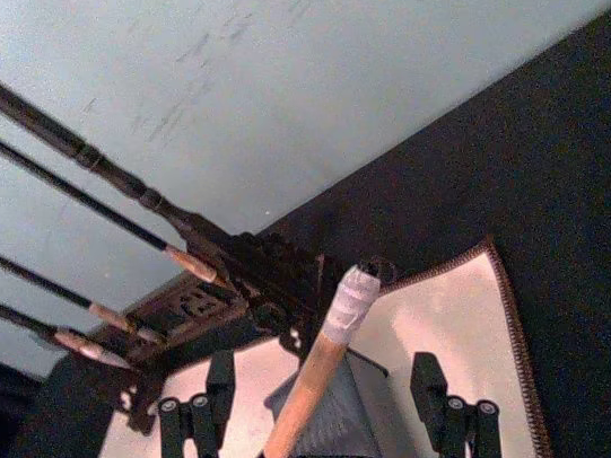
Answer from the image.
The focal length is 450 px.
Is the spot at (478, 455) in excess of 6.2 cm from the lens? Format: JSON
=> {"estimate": true}
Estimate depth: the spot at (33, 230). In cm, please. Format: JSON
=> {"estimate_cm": 58.0}
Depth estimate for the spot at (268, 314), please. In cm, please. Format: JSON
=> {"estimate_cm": 29.3}
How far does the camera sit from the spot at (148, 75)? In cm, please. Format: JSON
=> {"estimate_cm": 38.4}
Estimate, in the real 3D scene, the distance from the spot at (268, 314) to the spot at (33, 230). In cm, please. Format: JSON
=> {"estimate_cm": 44.3}
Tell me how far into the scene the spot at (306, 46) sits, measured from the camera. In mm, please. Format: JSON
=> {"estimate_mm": 350}
